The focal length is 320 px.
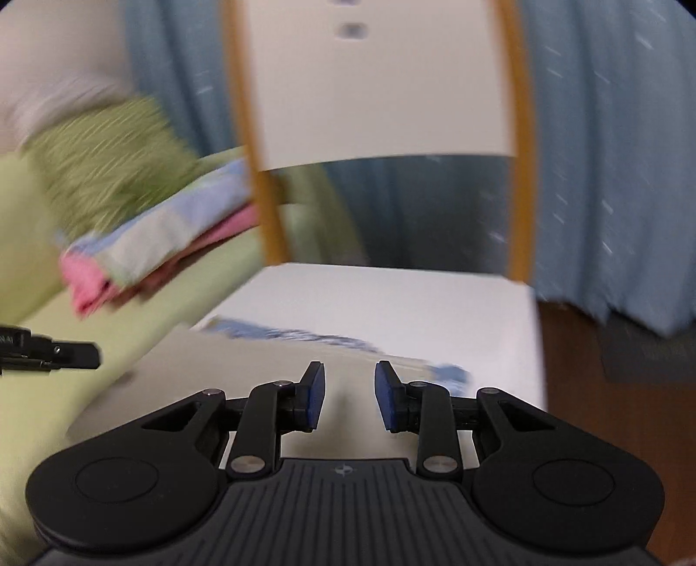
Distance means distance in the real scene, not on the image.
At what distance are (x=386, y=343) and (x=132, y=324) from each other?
40.4cm

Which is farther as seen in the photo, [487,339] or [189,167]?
[189,167]

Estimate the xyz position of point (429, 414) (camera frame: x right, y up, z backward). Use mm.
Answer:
(22, -32, -76)

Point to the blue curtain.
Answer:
(609, 153)

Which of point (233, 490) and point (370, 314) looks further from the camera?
point (370, 314)

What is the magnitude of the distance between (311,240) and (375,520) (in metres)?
0.748

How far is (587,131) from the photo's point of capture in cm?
53.0

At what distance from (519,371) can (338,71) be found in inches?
14.17

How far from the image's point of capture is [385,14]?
0.835 ft

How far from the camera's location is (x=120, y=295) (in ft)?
1.634

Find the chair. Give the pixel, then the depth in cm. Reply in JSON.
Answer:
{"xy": [379, 79], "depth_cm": 30.0}

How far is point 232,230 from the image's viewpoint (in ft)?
2.133

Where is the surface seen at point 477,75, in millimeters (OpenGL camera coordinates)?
(135, 215, -252)

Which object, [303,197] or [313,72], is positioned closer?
[313,72]

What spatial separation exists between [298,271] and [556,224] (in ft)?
2.294

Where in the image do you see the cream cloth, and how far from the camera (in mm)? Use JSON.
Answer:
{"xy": [244, 366], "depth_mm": 209}

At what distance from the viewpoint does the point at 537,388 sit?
19.8 cm

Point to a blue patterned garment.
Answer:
[287, 333]

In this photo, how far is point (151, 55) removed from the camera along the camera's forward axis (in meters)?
0.815

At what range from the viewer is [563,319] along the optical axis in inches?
31.43

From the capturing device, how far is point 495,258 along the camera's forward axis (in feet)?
2.626
